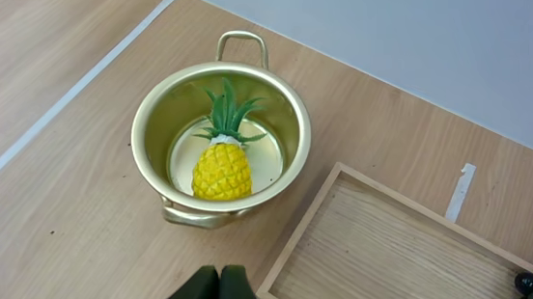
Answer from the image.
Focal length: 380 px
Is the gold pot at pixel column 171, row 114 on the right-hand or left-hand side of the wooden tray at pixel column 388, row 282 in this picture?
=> left
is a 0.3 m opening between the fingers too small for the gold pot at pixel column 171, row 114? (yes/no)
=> No
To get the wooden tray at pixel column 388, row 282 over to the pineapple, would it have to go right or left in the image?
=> left
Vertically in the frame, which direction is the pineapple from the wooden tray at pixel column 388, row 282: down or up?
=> up
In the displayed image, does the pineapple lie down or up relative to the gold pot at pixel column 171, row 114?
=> down
